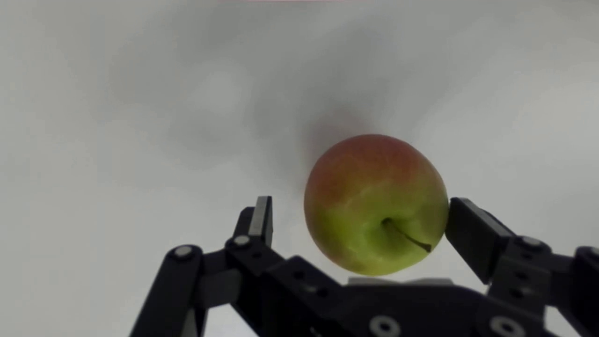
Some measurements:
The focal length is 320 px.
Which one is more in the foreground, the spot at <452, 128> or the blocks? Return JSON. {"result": null}
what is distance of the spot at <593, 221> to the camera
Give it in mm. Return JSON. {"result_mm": 220}
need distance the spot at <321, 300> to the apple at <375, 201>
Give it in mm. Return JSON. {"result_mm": 57}
